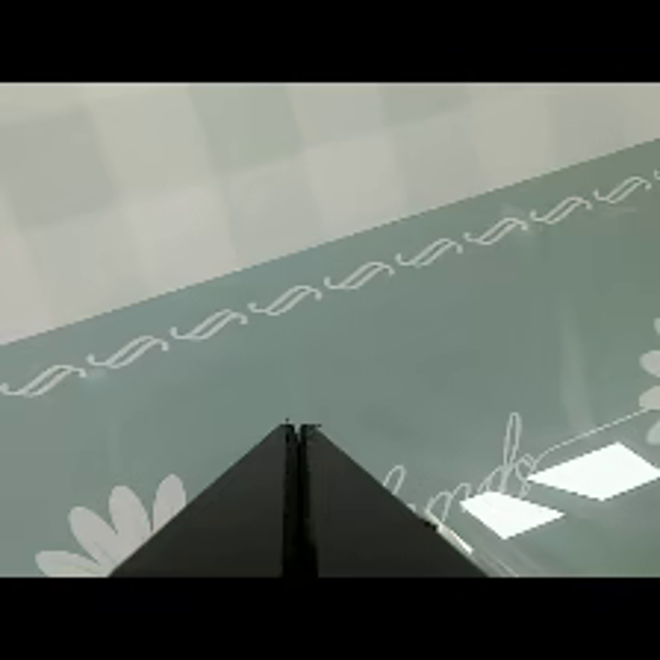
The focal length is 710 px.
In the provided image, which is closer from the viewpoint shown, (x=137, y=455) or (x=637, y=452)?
(x=137, y=455)

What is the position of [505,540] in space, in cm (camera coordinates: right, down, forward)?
(10.0, 10.1, 35.9)

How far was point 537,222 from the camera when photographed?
1.093 feet

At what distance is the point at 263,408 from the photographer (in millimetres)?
312

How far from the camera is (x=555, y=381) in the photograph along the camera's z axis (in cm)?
35.1

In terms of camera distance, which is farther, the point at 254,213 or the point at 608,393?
the point at 608,393

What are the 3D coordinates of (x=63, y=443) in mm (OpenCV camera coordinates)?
(-100, 42, 291)

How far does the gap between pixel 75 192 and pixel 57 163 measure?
0.49 inches

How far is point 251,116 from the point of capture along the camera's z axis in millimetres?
288

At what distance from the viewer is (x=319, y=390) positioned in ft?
1.042

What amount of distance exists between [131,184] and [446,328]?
154 millimetres

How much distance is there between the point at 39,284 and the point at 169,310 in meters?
0.051

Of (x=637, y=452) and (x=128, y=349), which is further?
(x=637, y=452)

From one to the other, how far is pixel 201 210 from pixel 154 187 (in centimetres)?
2.1

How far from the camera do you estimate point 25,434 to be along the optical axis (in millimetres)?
286

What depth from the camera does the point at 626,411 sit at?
36.5 cm

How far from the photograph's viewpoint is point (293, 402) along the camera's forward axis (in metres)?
0.315

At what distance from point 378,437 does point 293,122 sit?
0.478 feet

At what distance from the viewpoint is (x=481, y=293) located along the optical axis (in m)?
0.332

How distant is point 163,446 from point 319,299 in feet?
0.303

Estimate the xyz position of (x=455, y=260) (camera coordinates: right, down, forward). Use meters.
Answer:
(0.068, -0.037, 0.325)
